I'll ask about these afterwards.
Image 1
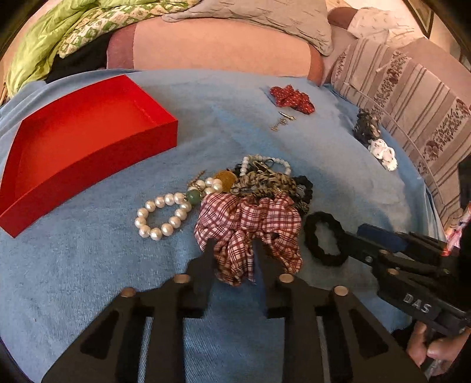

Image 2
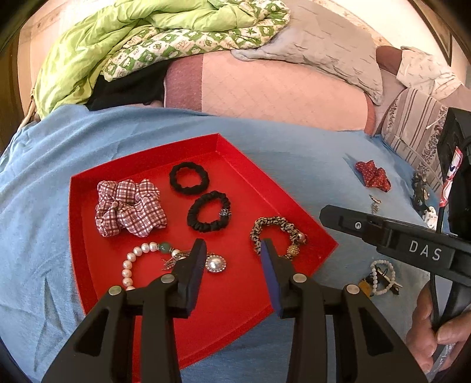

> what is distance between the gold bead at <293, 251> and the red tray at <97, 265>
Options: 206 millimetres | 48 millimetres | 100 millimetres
206 millimetres
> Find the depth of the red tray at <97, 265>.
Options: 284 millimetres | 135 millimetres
135 millimetres
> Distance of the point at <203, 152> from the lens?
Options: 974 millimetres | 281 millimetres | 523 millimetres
281 millimetres
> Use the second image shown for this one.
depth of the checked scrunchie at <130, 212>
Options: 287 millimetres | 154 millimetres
154 millimetres
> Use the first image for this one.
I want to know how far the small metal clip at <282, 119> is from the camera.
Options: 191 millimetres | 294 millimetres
294 millimetres
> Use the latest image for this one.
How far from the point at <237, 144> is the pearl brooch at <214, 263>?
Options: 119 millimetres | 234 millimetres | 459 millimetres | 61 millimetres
234 millimetres
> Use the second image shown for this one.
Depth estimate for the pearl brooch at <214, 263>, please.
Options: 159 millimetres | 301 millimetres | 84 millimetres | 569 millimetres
159 millimetres
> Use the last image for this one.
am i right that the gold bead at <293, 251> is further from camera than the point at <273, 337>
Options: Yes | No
Yes
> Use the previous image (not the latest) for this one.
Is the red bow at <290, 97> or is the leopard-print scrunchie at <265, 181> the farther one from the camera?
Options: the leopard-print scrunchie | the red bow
the red bow
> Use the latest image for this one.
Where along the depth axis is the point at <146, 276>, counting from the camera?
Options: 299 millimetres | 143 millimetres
143 millimetres
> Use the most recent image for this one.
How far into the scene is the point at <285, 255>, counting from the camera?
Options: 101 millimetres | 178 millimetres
178 millimetres
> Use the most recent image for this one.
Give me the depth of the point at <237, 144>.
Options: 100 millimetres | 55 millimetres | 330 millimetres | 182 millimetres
330 millimetres
